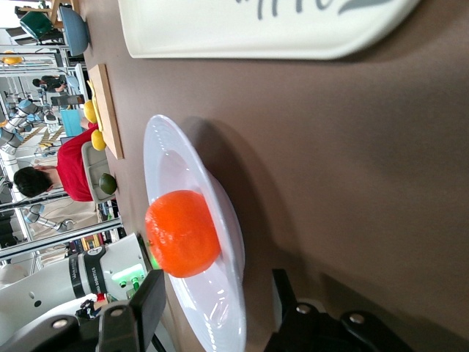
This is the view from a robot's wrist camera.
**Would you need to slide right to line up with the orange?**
No.

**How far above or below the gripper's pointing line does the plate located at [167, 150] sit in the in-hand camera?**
7.2 cm up.

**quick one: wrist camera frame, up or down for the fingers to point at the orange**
Up.

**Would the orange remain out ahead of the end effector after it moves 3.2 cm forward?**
Yes.

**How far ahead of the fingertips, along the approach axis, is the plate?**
9.9 cm.

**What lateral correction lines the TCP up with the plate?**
5.0 cm to the left.

